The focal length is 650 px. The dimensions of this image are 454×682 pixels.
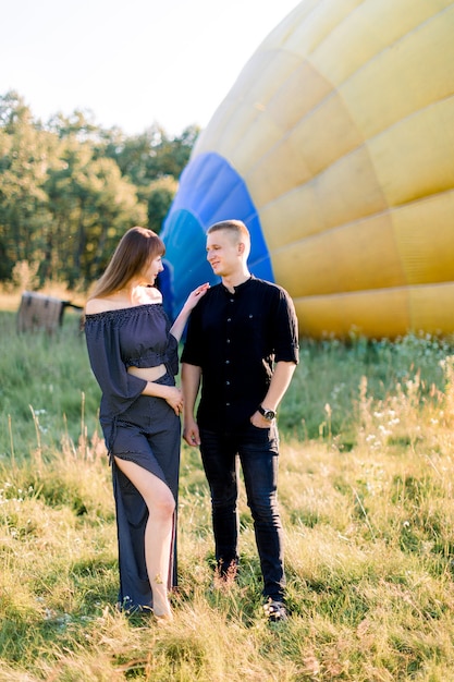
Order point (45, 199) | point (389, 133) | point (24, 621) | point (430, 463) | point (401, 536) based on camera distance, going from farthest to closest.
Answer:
point (45, 199)
point (389, 133)
point (430, 463)
point (401, 536)
point (24, 621)

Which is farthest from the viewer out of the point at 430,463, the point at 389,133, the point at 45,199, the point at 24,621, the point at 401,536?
the point at 45,199

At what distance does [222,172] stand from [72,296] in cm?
747

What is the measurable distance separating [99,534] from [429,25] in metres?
4.54

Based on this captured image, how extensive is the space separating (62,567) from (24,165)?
1941 centimetres

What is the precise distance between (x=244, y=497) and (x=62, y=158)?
2393 centimetres

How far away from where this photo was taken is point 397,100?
525cm

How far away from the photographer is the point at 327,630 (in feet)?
7.92

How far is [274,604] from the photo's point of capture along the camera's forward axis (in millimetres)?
2570

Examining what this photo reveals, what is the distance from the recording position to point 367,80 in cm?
539

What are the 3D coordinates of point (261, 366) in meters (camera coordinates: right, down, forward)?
(0.14, 0.11, 2.69)

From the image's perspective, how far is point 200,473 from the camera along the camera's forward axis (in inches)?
165

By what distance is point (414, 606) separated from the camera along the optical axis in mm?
2531

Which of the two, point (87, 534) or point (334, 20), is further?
point (334, 20)

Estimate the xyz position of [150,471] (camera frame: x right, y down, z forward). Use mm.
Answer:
(-298, 508, 2551)

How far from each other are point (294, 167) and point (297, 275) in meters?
0.95

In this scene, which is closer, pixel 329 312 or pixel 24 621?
pixel 24 621

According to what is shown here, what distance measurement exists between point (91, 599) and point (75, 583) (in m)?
0.13

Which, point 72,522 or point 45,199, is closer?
point 72,522

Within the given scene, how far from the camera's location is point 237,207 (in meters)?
5.93

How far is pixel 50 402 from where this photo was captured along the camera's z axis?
5.40 meters

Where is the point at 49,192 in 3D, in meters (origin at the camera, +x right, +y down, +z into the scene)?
(-6.47, -5.42, 23.81)

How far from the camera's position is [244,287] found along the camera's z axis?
8.89 ft
